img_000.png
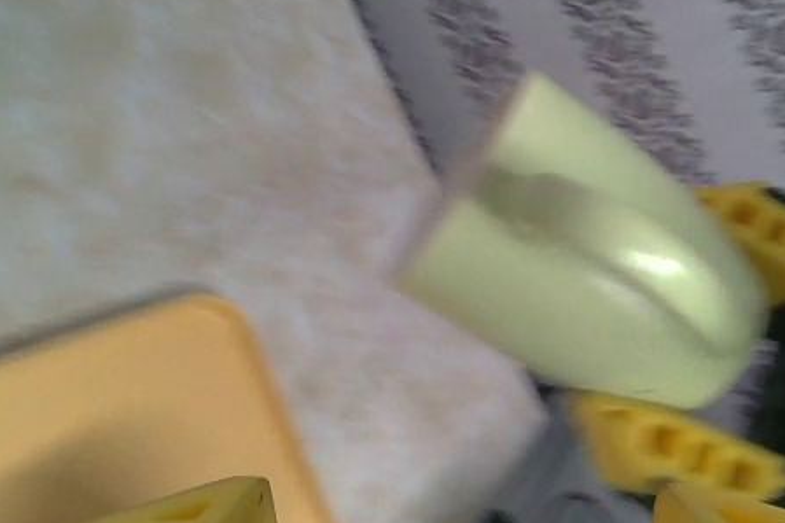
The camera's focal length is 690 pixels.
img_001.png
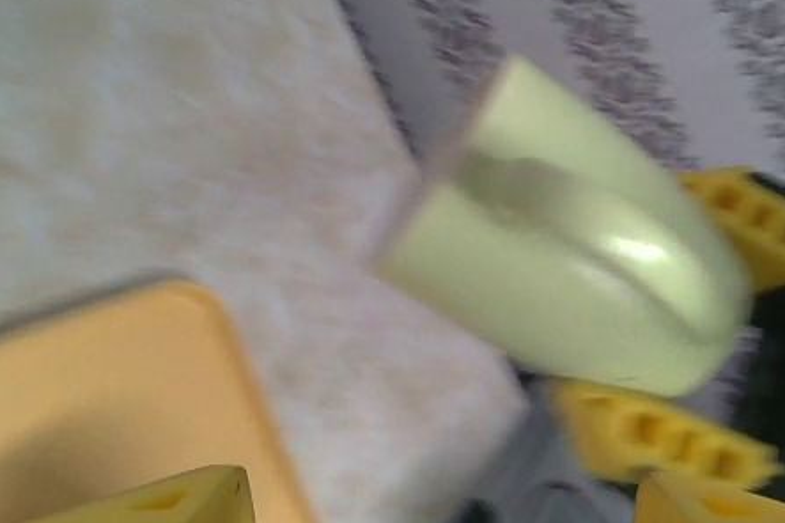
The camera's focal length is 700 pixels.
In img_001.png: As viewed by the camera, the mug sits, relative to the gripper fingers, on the right.
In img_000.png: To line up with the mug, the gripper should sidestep right.
